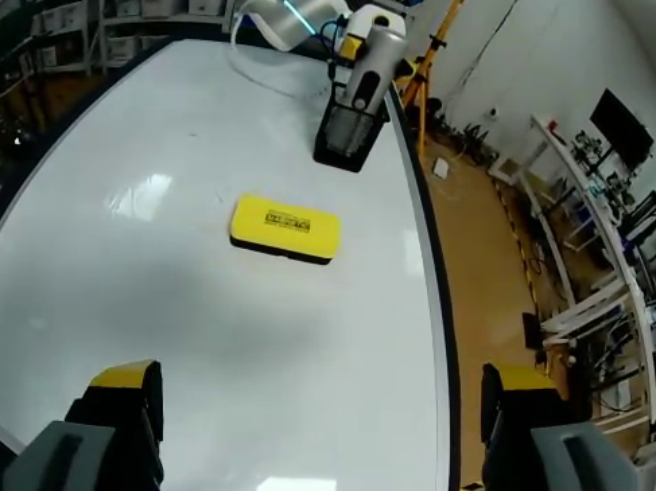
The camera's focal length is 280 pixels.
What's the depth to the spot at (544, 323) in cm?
140.0 centimeters or so.
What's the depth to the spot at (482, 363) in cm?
119.1 centimeters or so.
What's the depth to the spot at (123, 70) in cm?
40.8 centimeters or so.
